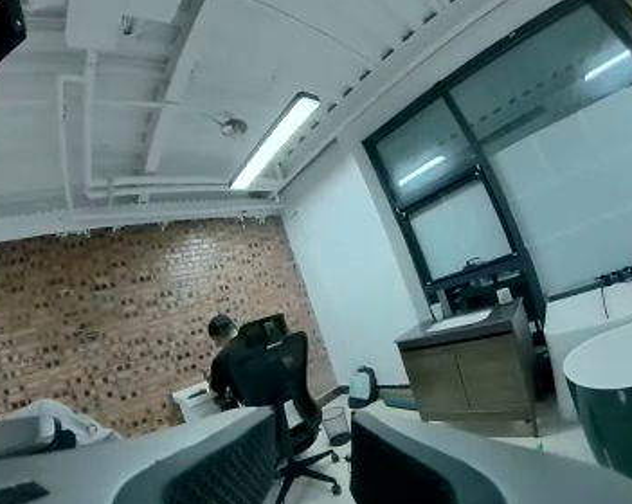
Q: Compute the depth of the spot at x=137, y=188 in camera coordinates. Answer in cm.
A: about 215.8 cm
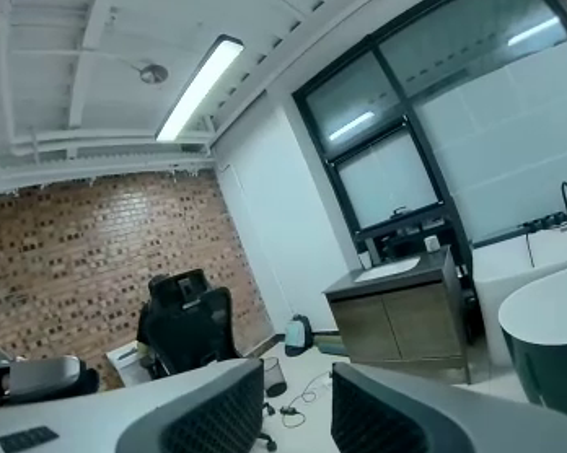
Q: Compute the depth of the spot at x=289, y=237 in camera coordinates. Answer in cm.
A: about 253.8 cm
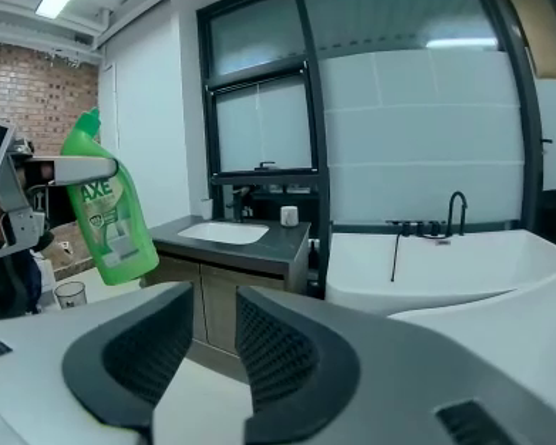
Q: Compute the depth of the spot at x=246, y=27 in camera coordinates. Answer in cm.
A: about 138.9 cm
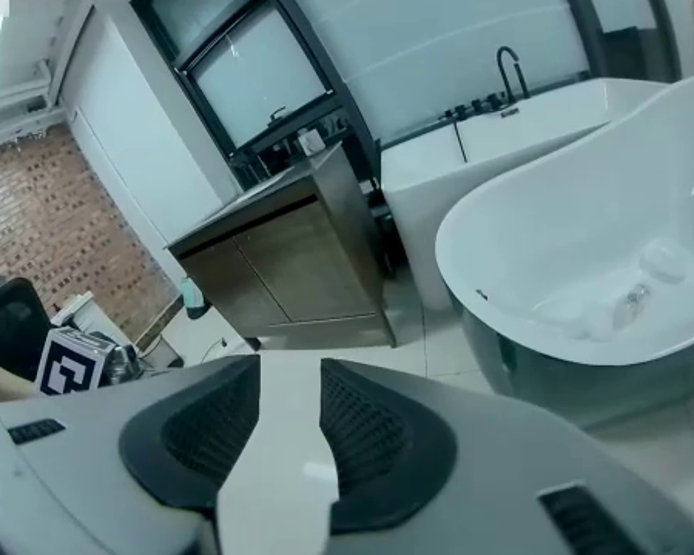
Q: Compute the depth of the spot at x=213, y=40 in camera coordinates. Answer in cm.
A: about 86.1 cm
